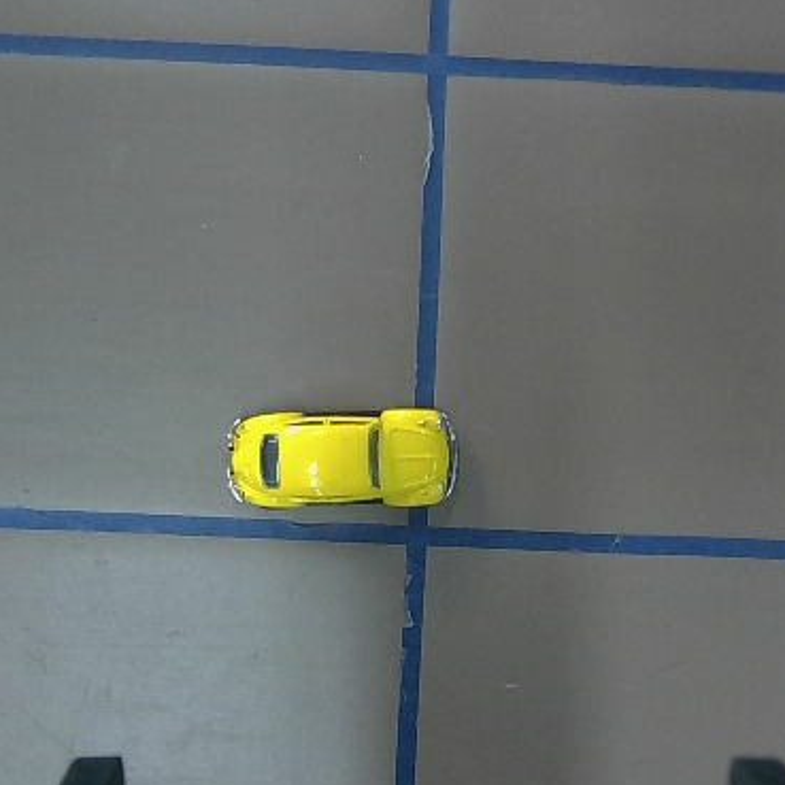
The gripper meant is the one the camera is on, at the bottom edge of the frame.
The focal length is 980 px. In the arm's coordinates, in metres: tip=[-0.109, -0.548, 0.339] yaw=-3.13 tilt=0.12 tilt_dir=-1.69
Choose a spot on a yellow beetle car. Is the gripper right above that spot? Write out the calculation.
Yellow beetle car: pixel (394, 456)
Going straight down, the gripper lands at: (357, 548)
Gap right in the picture ≈ 0.018 m
Gap up in the picture ≈ 0.047 m
Picture right, in the arm's axes = (cos(yaw), sin(yaw)) = (cos(-3.13), sin(-3.13)) = (-1.000, -0.012)
Picture up, in the arm's axes = (-sin(yaw), cos(yaw)) = (0.012, -1.000)
Move = gap right · picture right + gap up · picture up = 0.018 · (-1.000, -0.012) + 0.047 · (0.012, -1.000) = (-0.017, -0.047) m
Target = tip + move = (-0.109, -0.548) + (-0.017, -0.047) = (-0.126, -0.595) m
Distance to move = √((-0.017)² + (-0.047)²) = 0.050 m
Lined up (within 0.02 m)? 0.050 ≥ 0.02, so no
